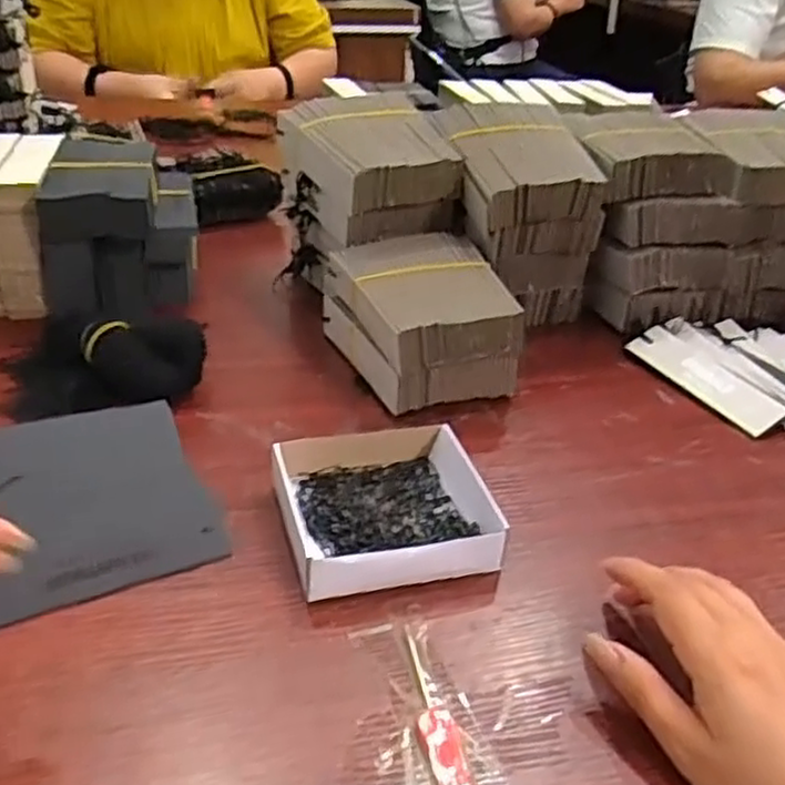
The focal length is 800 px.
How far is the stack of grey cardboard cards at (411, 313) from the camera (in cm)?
56.9
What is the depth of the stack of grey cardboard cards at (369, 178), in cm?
63.1
